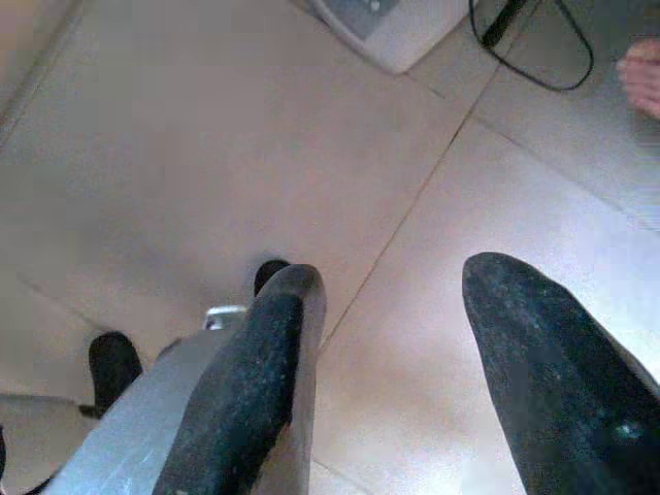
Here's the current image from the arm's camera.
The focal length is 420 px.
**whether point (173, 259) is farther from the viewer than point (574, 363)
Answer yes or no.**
Yes.

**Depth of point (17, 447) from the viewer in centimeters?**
29.4 cm.

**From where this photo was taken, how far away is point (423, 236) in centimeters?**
61.8 cm.

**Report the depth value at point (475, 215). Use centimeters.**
61.8 cm.

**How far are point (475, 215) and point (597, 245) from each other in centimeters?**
19.4 cm.

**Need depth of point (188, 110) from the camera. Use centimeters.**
60.9 cm.

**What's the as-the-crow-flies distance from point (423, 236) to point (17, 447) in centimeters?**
51.0 cm.

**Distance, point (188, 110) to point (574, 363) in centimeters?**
63.7 cm.

